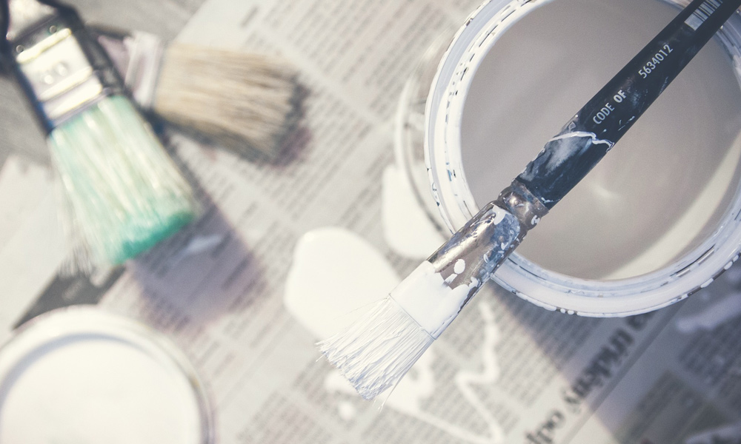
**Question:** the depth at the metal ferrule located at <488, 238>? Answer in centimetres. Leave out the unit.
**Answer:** 14.9

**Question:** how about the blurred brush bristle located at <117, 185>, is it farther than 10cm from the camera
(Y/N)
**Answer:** Y.

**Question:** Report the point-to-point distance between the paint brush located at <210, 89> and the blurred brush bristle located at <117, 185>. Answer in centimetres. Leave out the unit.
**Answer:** 4.8

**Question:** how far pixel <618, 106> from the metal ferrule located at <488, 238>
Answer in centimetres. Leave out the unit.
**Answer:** 5.0

